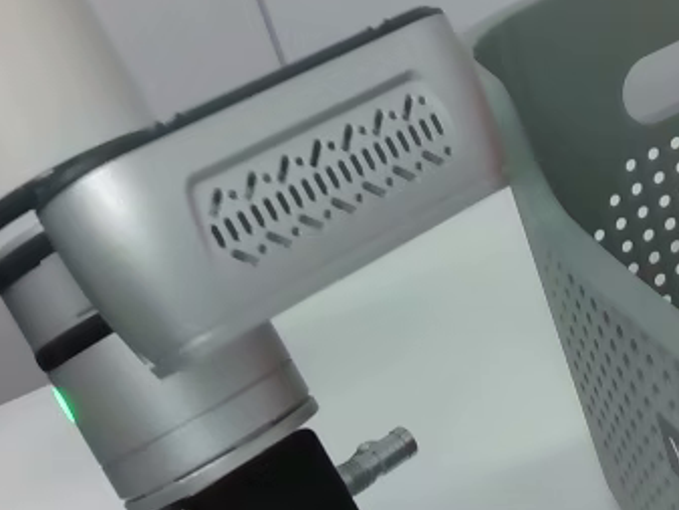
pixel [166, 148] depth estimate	265 millimetres
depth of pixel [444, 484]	515 millimetres
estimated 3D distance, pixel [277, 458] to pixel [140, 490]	34 millimetres
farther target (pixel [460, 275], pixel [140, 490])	pixel [460, 275]
